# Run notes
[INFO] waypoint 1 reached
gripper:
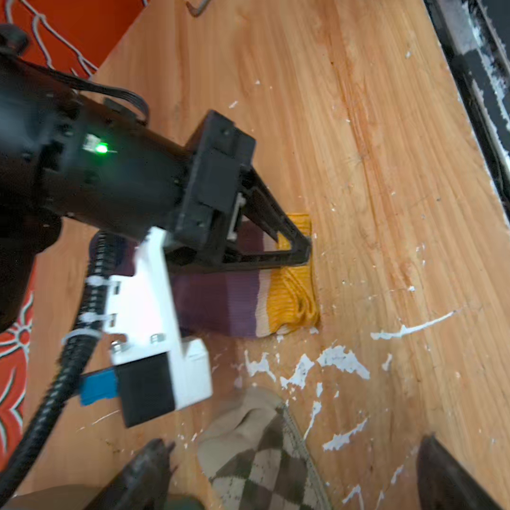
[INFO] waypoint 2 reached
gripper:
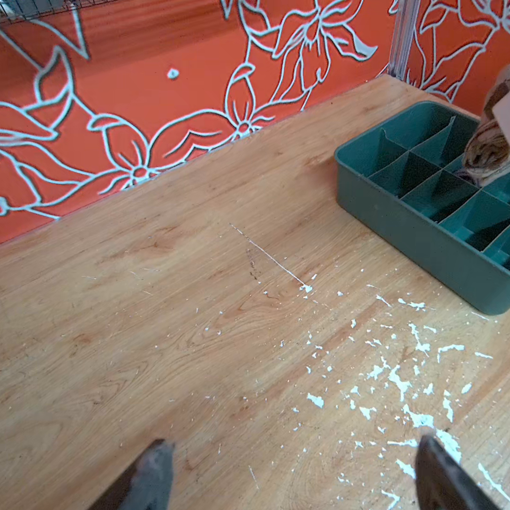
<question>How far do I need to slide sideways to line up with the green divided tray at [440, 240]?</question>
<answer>right: 19.0 cm</answer>
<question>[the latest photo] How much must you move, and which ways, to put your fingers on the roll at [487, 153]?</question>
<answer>right: 18.1 cm; up: 5.1 cm; forward: 23.3 cm</answer>
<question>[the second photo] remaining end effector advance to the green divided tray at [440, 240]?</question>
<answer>approximately 29.8 cm</answer>
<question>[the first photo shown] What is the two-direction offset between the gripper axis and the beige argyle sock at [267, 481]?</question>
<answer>left: 1.2 cm; down: 13.4 cm</answer>
